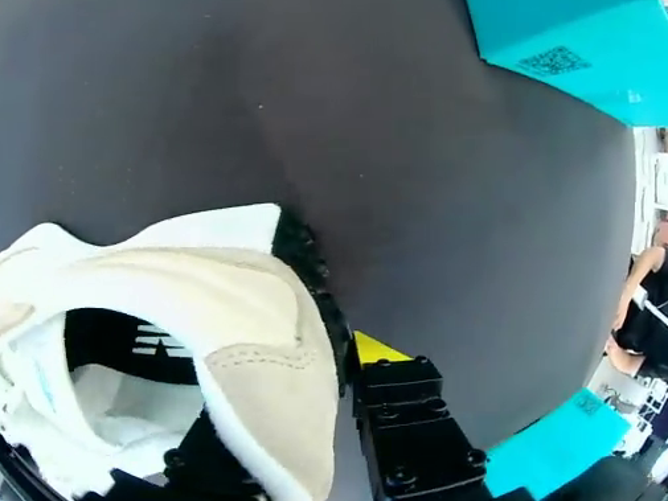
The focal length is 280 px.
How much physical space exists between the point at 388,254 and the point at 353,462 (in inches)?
8.00

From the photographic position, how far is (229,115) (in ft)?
0.411

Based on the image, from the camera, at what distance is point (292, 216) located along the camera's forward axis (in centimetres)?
14.2

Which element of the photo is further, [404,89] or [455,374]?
[455,374]

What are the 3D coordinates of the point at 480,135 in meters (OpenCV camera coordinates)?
(0.095, -0.072, 0.149)

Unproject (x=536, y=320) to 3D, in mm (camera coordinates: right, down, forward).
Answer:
(184, 67, 200)

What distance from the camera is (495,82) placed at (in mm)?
142

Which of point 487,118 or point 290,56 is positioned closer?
point 290,56

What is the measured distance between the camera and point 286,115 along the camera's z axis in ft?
0.427

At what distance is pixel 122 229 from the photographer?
0.129m

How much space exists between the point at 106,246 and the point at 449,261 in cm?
21.5

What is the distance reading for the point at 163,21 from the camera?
0.328 ft

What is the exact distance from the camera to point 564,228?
182mm

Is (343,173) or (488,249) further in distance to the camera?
(488,249)

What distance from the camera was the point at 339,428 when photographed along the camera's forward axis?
19.0cm

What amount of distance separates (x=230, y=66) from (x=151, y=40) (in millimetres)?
61

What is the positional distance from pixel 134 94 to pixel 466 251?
0.744 ft

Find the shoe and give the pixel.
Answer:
[188,303]
